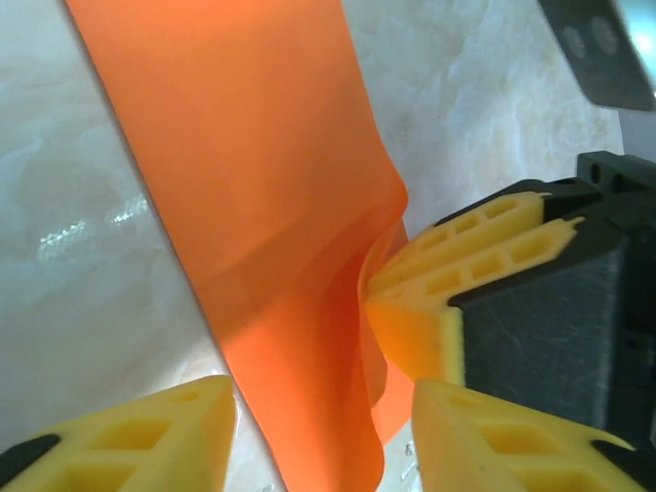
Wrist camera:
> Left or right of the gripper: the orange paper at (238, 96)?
left
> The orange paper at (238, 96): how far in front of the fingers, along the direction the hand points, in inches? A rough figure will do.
2
